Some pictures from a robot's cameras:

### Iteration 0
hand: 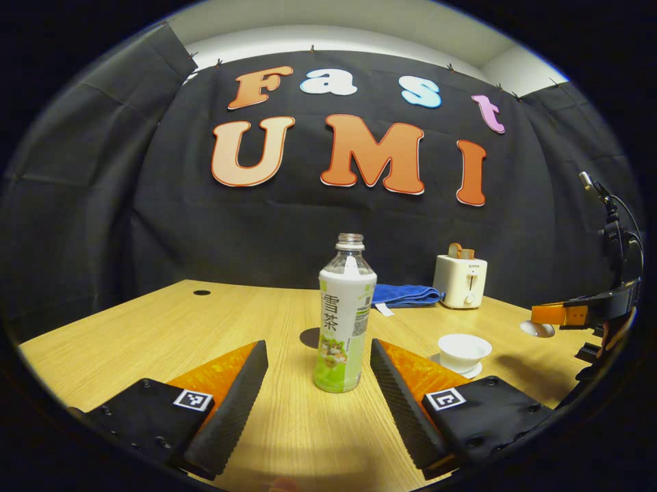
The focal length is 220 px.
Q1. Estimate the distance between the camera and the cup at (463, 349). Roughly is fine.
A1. Maybe 9 inches.

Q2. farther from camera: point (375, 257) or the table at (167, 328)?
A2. My answer is point (375, 257).

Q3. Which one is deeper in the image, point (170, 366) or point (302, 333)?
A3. Point (302, 333) is deeper.


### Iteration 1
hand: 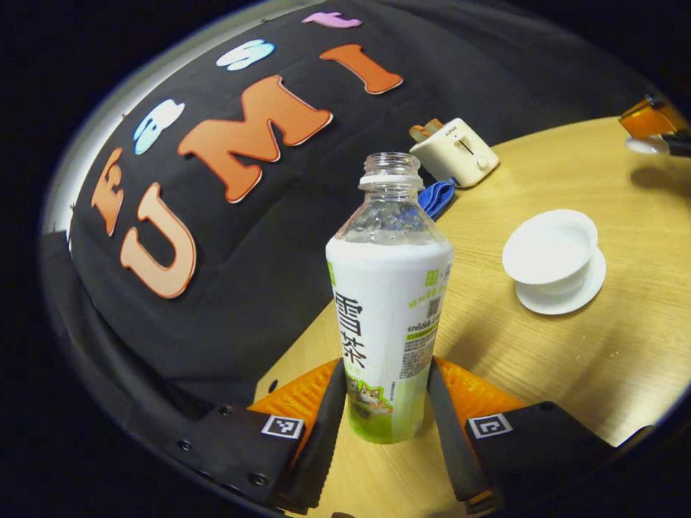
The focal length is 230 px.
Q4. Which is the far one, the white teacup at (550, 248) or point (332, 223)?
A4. My answer is point (332, 223).

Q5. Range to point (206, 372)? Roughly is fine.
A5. That's 24 inches.

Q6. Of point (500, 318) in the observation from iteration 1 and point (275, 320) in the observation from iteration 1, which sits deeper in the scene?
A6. Point (275, 320) in the observation from iteration 1 is further away.

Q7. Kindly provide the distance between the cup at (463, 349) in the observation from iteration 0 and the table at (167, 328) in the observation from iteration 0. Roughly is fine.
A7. approx 19 inches


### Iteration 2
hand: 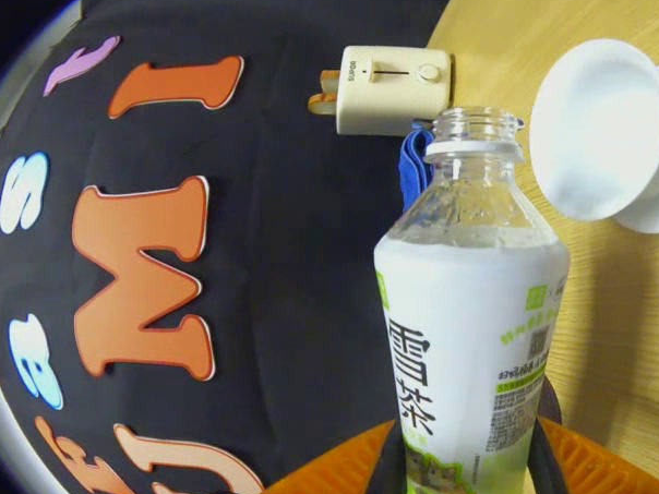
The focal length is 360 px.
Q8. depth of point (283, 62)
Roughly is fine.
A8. 29 inches.

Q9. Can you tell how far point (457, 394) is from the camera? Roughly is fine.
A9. About 3 inches from the camera.

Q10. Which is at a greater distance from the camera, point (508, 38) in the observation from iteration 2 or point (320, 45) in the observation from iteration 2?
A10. Point (320, 45) in the observation from iteration 2 is the more distant one.


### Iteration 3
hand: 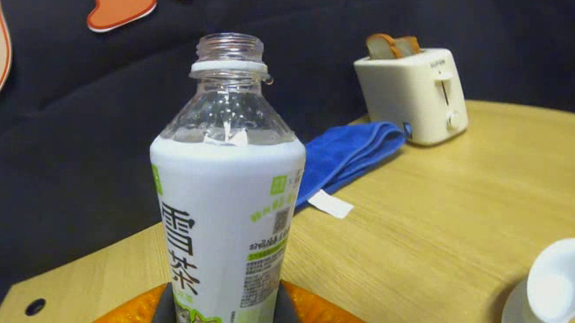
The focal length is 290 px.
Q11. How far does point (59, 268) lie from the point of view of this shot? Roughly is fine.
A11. Maybe 15 inches.

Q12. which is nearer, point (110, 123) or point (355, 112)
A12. Should be point (110, 123).

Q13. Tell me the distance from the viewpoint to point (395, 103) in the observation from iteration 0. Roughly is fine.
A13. Close to 28 inches.

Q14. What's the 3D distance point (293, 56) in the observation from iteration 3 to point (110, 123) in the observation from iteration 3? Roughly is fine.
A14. That's roughly 15 inches.

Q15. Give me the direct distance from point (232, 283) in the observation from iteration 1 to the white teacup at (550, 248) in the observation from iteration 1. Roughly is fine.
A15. Somewhere around 27 inches.

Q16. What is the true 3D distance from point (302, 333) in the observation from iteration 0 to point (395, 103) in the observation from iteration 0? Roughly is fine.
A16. roughly 40 inches

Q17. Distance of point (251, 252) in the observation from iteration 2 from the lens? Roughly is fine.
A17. Depth: 25 inches.

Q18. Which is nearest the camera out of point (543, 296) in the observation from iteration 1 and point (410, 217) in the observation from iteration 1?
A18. Point (410, 217) in the observation from iteration 1 is closer to the camera.

